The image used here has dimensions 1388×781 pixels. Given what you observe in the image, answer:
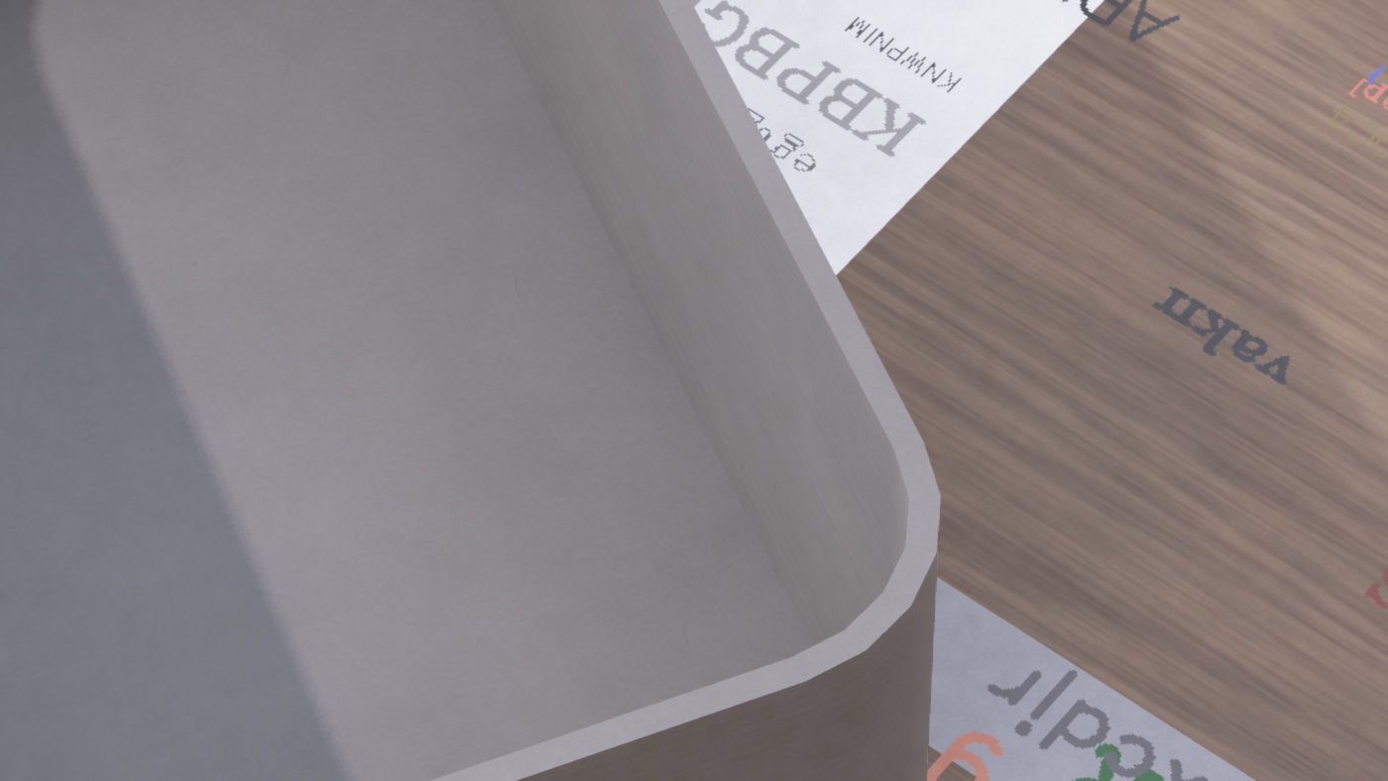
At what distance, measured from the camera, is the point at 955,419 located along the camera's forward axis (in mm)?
899

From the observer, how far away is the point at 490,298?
91.0cm

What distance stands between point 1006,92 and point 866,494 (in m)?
0.147

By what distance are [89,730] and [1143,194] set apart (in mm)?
195

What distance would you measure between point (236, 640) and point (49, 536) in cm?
3.6

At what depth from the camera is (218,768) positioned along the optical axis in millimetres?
858

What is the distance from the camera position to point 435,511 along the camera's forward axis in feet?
2.905

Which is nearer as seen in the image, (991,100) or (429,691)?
(429,691)

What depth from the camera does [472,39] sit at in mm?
942

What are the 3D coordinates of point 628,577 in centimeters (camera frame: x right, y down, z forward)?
(-1.0, 2.9, 87.8)

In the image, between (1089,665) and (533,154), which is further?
(533,154)

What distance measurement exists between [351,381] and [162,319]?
3.3 centimetres

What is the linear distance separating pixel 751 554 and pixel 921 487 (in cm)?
10.2

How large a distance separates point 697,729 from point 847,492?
0.068 m

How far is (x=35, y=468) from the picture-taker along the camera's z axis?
0.891 metres

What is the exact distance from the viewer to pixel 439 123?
36.66 inches

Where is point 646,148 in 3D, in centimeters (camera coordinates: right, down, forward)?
(-0.7, -3.7, 87.1)

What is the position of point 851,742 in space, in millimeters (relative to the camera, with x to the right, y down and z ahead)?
(22, 49, 782)

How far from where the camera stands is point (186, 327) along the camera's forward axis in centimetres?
90.7

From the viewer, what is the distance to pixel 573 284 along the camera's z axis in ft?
2.990
